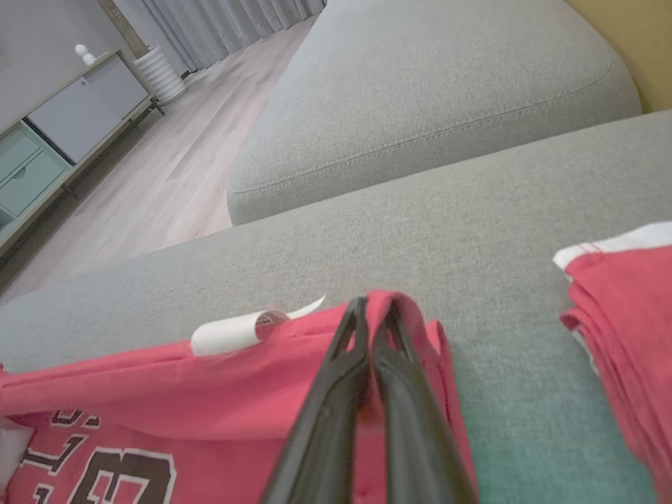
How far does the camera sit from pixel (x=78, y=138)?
around 2.169 m
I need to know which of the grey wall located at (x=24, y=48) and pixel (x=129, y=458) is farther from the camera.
the grey wall located at (x=24, y=48)
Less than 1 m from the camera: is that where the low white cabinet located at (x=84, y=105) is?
no
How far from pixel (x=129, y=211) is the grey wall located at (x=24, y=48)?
around 1.592 m
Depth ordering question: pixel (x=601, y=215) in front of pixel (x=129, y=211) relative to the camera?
yes
